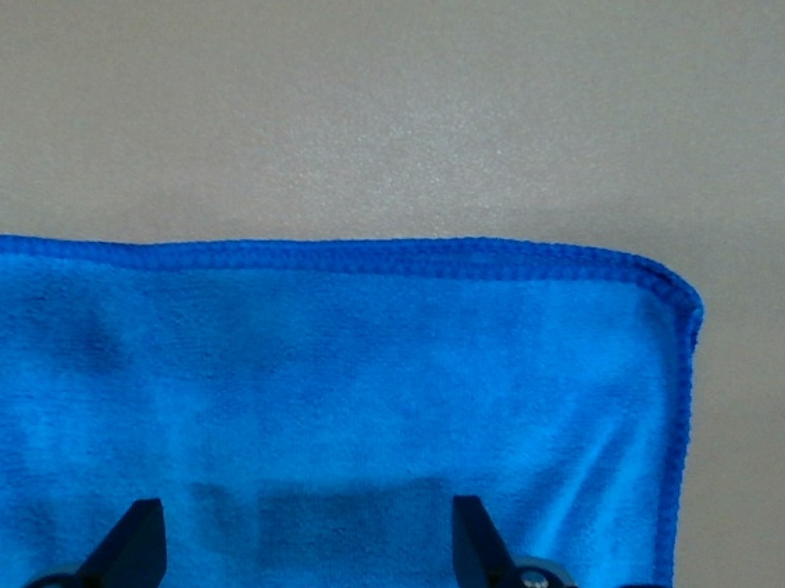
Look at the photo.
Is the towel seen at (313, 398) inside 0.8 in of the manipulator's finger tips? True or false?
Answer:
False
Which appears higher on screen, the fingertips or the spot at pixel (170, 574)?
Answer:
The fingertips
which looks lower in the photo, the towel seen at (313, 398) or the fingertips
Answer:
The fingertips
